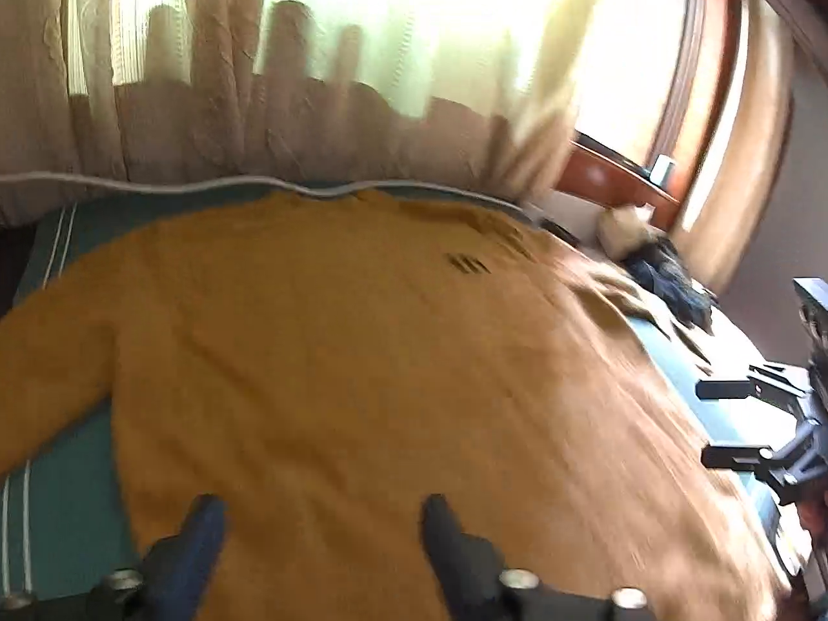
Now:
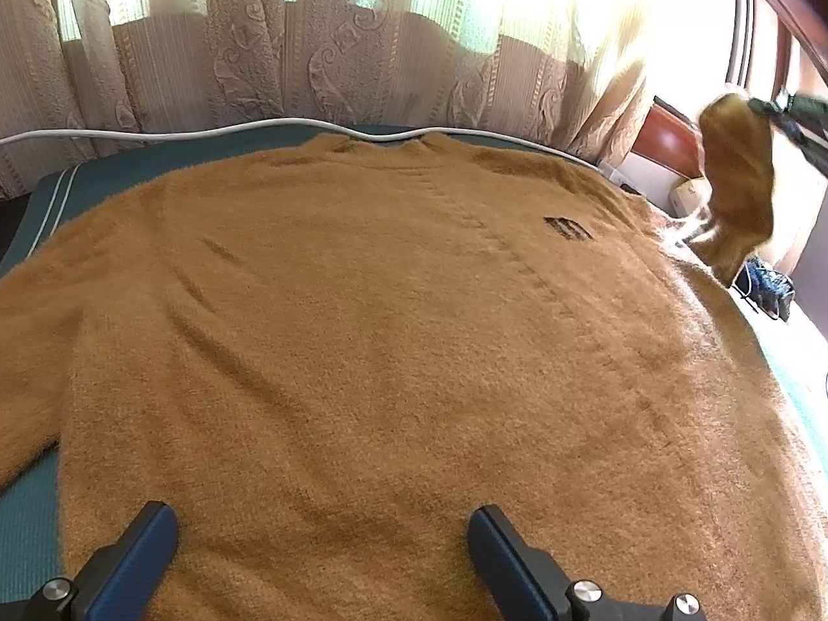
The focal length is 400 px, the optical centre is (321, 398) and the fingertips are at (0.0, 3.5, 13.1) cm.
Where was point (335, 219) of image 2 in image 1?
[293, 261]
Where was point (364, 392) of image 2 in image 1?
[329, 397]
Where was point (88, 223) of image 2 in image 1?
[98, 257]
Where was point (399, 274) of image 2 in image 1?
[344, 305]
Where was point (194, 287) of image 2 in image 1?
[190, 312]
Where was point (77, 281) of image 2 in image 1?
[96, 304]
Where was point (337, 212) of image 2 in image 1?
[294, 256]
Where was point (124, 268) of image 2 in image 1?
[136, 296]
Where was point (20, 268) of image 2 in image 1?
[43, 290]
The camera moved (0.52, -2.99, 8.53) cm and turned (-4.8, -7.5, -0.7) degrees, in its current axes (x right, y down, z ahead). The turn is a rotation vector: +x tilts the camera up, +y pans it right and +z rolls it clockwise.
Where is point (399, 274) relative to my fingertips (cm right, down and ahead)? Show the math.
Match in image 1: (344, 305)
Lens distortion: too large to triangulate
Depth by eye ≈ 18.8 cm
Right of the camera ≈ 3.9 cm
Down from the camera ≈ -6.1 cm
From the fingertips = (right, down, depth) - fingertips = (3.9, -6.1, 18.8) - (0.0, 3.5, 13.1) = (3.9, -9.6, 5.7) cm
Is that point where the fingertips would close? no
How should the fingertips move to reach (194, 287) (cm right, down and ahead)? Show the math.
Match in image 1: (190, 312)
Lens distortion: small
Without the rotation = (190, 312) rotated by (4.8, 7.5, 0.7) degrees = (245, 278)
Parallax in x = 245 - 194 = 51 px
Pixels from centre = 245 - 321 = -76 px
Depth = (focal length * move right - pixels from centre * move ahead) / parallax = (400 * 0.52 - (-76) * 8.53) / 51 = (208 - (-648.28)) / 51 = 856.28 / 51 = 16.8 cm
Right of the camera ≈ -5.7 cm
Down from the camera ≈ -5.0 cm
From the fingertips = (right, down, depth) - fingertips = (-5.7, -5.0, 16.8) - (0.0, 3.5, 13.1) = (-5.7, -8.5, 3.7) cm
Is that point where the fingertips would close? no
